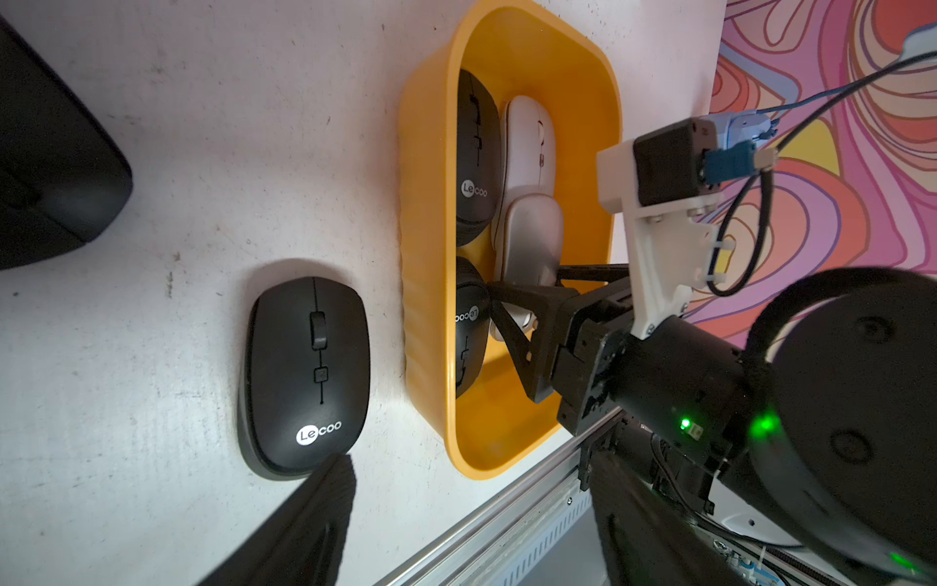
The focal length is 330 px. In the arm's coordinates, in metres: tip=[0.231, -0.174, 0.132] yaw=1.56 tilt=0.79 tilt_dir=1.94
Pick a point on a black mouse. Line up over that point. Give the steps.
Black mouse: at (307, 370)
Spot straight below the gripper: (340, 367)
Gap right in the picture ≈ -0.014 m
Gap up in the picture ≈ 0.003 m
Picture right, in the arm's axes = (cos(yaw), sin(yaw)) = (cos(1.56), sin(1.56)) = (0.011, 1.000)
Picture up, in the arm's axes = (-sin(yaw), cos(yaw)) = (-1.000, 0.011)
Move = gap right × picture right + gap up × picture up = -0.014 × (0.011, 1.000) + 0.003 × (-1.000, 0.011) = (-0.003, -0.014) m
Goal = tip + move = (0.231, -0.174) + (-0.003, -0.014) = (0.228, -0.188) m
Length of the move = √((-0.003)² + (-0.014)²) = 0.014 m
Lined up before the move (within 0.02 m)? 0.014 < 0.02, so yes
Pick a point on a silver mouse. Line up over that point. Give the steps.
Silver mouse: at (533, 238)
Spot straight below the gripper: (340, 367)
Gap right in the picture ≈ 0.144 m
Gap up in the picture ≈ 0.054 m
Picture right, in the arm's axes = (cos(yaw), sin(yaw)) = (cos(1.56), sin(1.56)) = (0.011, 1.000)
Picture up, in the arm's axes = (-sin(yaw), cos(yaw)) = (-1.000, 0.011)
Move = gap right × picture right + gap up × picture up = 0.144 × (0.011, 1.000) + 0.054 × (-1.000, 0.011) = (-0.052, 0.145) m
Goal = tip + move = (0.231, -0.174) + (-0.052, 0.145) = (0.179, -0.029) m
Length of the move = √((-0.052)² + 0.145²) = 0.154 m
Lined up before the move (within 0.02 m)? 0.154 ≥ 0.02, so no
